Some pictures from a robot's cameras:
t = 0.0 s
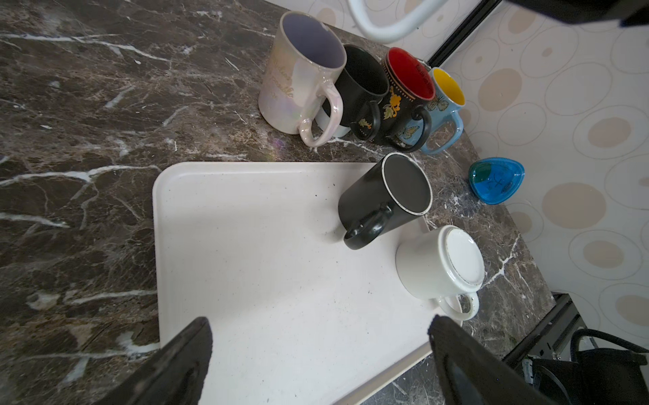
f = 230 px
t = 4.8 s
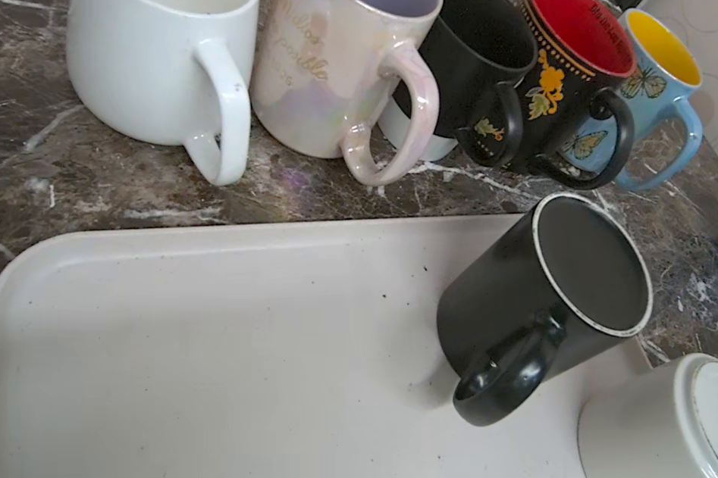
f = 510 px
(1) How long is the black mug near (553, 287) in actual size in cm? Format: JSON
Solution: {"estimate_cm": 12.4}
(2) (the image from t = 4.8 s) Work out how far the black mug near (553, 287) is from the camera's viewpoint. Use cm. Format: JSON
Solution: {"estimate_cm": 24.2}
